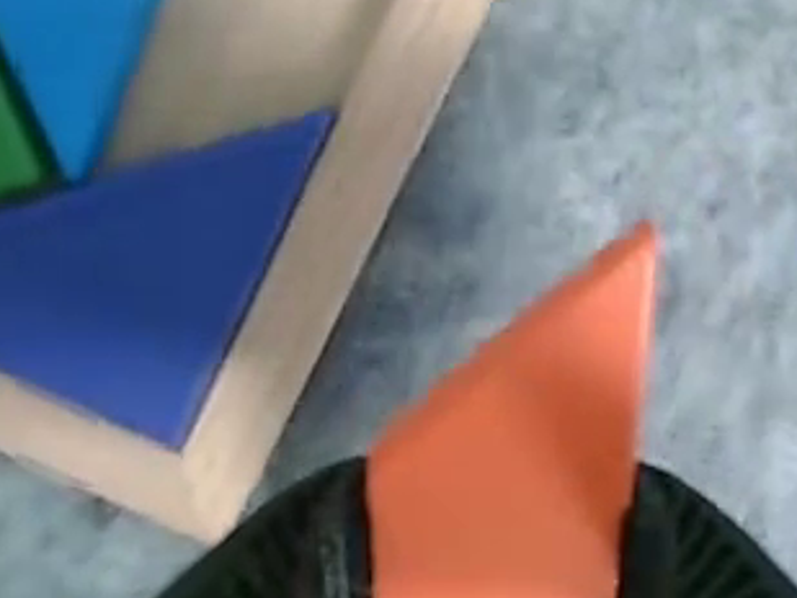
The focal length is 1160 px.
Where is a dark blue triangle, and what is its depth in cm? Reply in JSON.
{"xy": [107, 292], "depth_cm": 14.0}
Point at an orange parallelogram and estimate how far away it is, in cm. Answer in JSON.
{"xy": [501, 480], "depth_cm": 11.5}
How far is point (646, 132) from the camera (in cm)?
14.4
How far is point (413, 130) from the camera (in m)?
0.138
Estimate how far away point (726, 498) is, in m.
0.156
